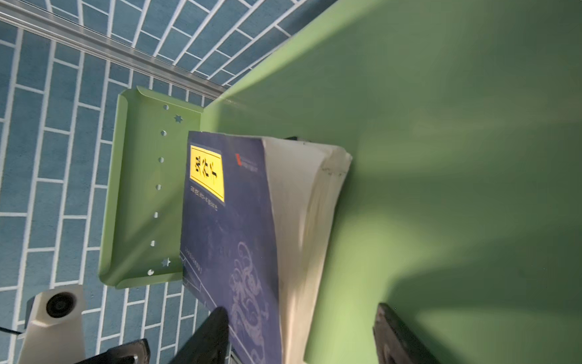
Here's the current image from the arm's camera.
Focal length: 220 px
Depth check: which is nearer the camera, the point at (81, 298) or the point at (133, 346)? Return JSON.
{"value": "point at (133, 346)"}
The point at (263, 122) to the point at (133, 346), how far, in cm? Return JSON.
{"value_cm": 21.6}
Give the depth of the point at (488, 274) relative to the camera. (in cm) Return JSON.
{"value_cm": 7.1}
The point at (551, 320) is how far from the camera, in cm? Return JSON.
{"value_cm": 6.0}
